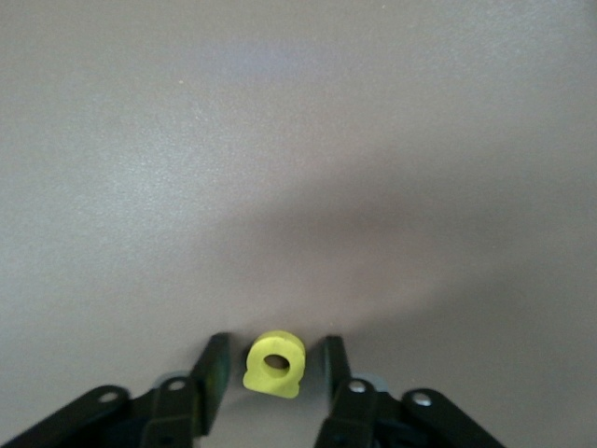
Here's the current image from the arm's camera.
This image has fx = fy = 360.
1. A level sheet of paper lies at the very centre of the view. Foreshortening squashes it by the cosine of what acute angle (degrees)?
around 5 deg
